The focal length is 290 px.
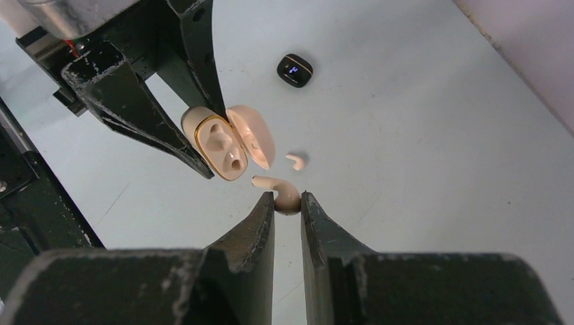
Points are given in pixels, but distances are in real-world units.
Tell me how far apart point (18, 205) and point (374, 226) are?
0.49 meters

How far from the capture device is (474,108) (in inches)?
19.56

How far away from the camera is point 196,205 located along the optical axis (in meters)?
0.42

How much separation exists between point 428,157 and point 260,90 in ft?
0.95

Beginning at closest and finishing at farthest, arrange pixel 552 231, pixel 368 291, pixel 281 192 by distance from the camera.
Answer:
pixel 368 291 → pixel 281 192 → pixel 552 231

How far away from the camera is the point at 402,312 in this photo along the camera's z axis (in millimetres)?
30

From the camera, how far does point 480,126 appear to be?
0.49 metres

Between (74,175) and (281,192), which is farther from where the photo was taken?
(74,175)

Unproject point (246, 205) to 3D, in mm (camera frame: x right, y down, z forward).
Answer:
(-58, 62, 427)

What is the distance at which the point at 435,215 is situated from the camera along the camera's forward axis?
45.3 cm

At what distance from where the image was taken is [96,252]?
3.5 cm

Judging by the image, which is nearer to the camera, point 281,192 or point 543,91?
point 281,192

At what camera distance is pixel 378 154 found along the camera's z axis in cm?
46.2

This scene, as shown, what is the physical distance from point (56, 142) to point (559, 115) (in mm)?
824

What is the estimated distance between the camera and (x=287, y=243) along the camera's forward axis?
422 millimetres

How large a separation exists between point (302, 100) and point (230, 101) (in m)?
0.11

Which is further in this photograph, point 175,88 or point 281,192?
point 175,88

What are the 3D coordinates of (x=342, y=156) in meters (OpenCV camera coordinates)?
(0.087, -0.009, 0.456)

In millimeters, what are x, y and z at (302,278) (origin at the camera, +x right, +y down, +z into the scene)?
(21, 165, 415)

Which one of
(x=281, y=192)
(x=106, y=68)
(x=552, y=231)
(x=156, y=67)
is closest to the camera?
(x=106, y=68)

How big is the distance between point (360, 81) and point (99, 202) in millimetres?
433

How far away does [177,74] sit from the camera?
0.589 ft

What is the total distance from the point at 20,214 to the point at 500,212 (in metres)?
0.70
